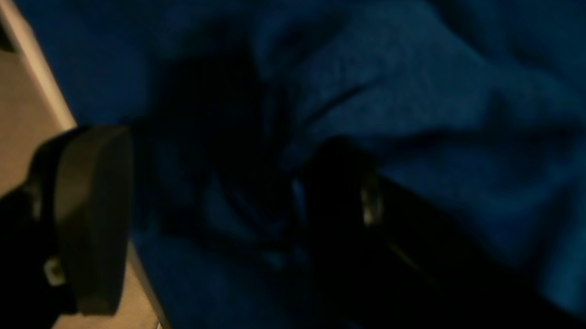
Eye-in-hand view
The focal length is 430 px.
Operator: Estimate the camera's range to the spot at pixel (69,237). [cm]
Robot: 7.8 cm
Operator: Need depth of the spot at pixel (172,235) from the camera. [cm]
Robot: 15.6 cm
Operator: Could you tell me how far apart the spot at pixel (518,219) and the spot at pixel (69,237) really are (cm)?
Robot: 12.1 cm
